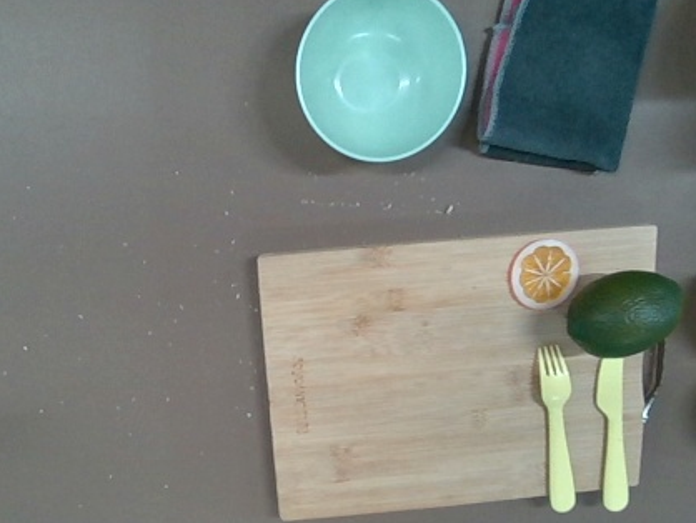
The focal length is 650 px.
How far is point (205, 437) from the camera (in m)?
0.565
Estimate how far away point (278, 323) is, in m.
0.528
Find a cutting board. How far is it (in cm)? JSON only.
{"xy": [403, 377], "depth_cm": 54.5}
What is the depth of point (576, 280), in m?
0.526
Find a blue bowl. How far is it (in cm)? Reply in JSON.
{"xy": [382, 52], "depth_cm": 47.9}
